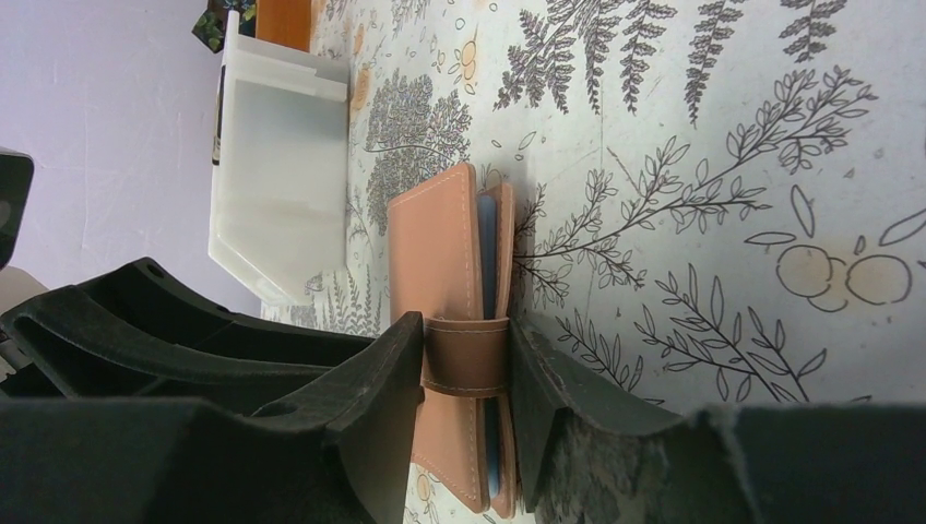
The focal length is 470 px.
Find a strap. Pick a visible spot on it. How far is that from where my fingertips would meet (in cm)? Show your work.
Where the fingertips would meet: at (465, 325), depth ≈ 14.9 cm
Strap: at (464, 343), depth ≈ 13.7 cm
Forward = object depth − fingertip depth = 13.7 − 14.9 = -1.2 cm
Right of the fingertips ≈ 0.0 cm
Down from the fingertips ≈ 0.4 cm
Distance = √(forward² + right² + down²) = √((-1.2)² + 0.0² + 0.4²) = 1.3 cm
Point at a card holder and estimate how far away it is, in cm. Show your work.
Location: (435, 261)
Opposite edges: (450, 169), (453, 494)
Size in pixels = √((453 − 450)² + (494 − 169)²) = 325 px
Real size ≈ 10.5 cm
Distance = focal length × real size ÷ size in pixels = 470 × 10.5 ÷ 325 = 15.2 cm
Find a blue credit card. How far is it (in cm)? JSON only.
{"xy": [487, 206], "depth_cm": 15.1}
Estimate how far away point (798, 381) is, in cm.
8.4
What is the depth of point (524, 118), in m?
0.157
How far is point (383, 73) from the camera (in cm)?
27.3
